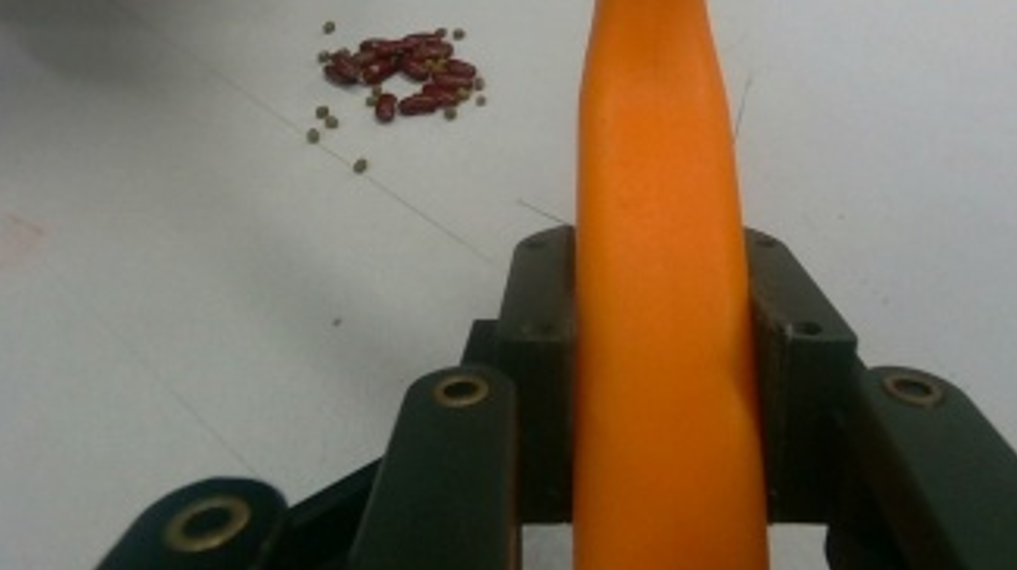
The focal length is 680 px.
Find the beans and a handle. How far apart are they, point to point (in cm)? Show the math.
Beans: at (398, 67), depth ≈ 28.3 cm
Handle: at (658, 183), depth ≈ 9.5 cm
Gap across the image ≈ 10.9 cm
Depth gap = 28.3 - 9.5 = 18.8 cm
Total distance = √(gap across the image² + depth gap²) = √(10.9² + 18.8²) = 21.7 cm
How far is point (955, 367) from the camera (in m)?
0.212
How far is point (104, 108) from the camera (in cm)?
26.2
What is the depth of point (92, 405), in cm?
18.9
